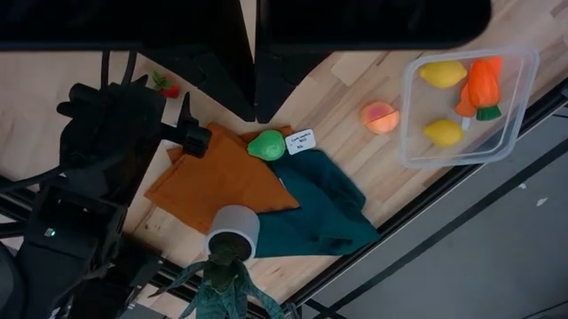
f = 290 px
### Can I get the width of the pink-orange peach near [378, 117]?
~5.5 centimetres.

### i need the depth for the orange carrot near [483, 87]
~41.9 centimetres.

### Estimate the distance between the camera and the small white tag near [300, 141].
~50.2 centimetres.

